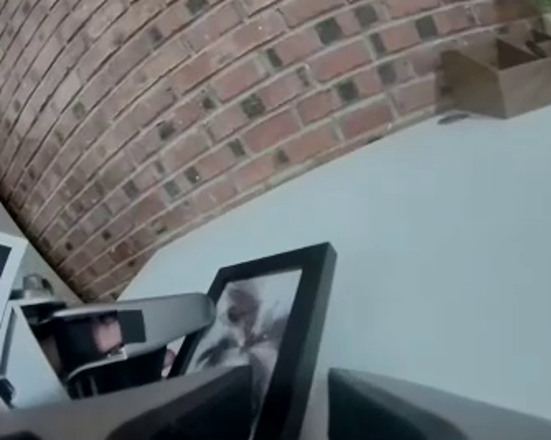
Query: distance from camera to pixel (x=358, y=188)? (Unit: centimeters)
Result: around 31.9cm
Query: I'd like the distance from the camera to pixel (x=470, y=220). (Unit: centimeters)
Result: around 16.3cm
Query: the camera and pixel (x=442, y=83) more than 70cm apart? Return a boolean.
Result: false
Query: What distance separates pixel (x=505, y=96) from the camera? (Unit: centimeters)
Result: around 25.4cm
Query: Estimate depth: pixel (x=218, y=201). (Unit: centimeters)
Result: around 56.7cm
